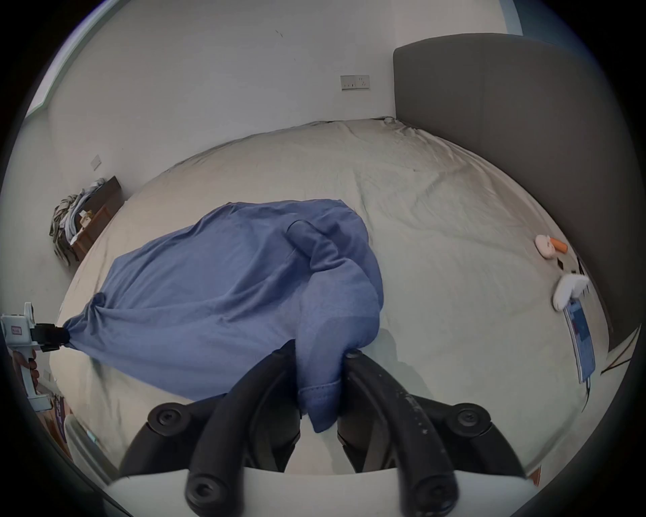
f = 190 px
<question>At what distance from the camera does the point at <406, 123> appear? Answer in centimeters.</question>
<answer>About 84.7 centimeters.</answer>
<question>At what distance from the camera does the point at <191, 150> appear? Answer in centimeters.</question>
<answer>About 97.3 centimeters.</answer>
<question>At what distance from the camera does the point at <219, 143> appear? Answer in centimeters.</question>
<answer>About 99.2 centimeters.</answer>
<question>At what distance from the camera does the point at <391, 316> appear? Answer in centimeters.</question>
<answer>About 19.9 centimeters.</answer>
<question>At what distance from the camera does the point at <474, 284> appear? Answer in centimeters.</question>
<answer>About 20.3 centimeters.</answer>
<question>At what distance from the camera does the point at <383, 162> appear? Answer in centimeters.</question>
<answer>About 46.3 centimeters.</answer>
